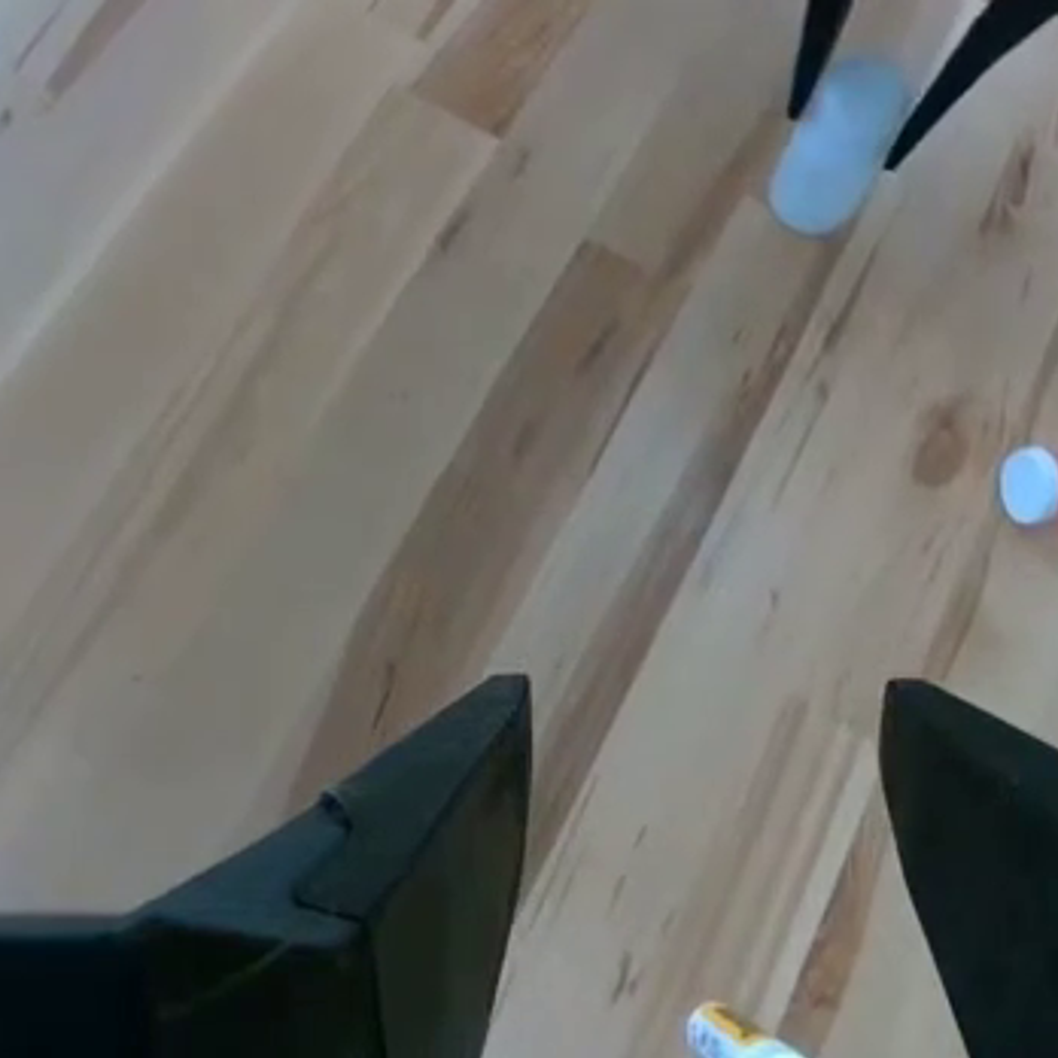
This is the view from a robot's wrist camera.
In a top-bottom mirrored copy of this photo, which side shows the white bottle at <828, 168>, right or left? right
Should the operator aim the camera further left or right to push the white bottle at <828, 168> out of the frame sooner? left
